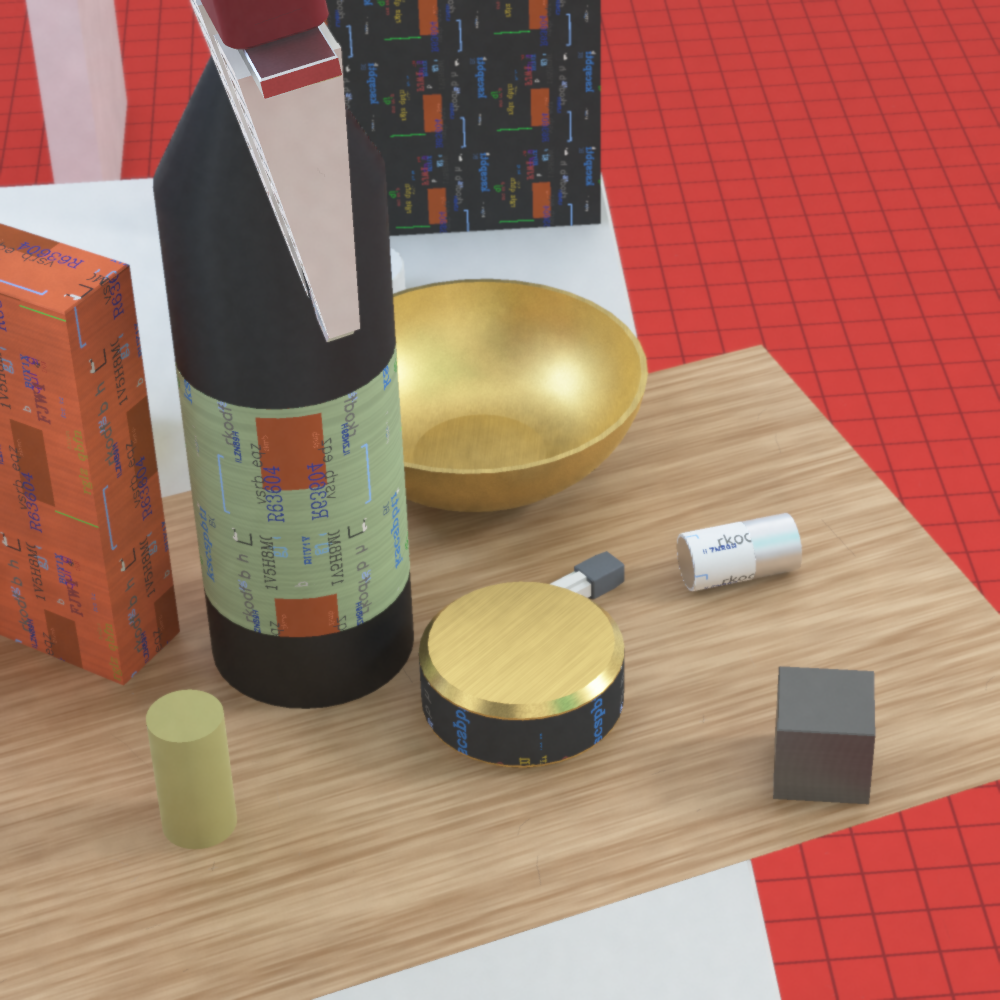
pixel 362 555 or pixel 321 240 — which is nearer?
pixel 321 240

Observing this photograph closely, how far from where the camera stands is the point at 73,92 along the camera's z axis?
8.490 ft

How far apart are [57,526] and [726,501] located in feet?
1.03

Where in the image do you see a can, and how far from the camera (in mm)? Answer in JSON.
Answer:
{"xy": [522, 674], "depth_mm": 1002}

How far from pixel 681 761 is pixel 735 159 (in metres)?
1.92

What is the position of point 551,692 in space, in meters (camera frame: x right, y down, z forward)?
(0.021, 0.077, 0.993)

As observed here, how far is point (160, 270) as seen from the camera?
1318mm

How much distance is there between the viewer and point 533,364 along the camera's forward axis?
1207 mm

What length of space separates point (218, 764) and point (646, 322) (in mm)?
1677

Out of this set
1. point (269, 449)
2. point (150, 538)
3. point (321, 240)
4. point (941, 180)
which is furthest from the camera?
point (941, 180)

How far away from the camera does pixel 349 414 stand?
0.96m

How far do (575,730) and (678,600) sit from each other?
11.5 centimetres

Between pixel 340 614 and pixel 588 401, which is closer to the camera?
pixel 340 614

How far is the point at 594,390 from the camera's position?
118.5 centimetres

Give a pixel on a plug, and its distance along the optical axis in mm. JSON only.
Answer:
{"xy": [594, 576], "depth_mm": 1087}

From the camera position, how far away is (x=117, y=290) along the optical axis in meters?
0.96

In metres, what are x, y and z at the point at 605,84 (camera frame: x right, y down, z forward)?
(0.128, -0.505, 3.003)

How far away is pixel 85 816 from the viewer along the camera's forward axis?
994mm

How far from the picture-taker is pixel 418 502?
111.7 cm
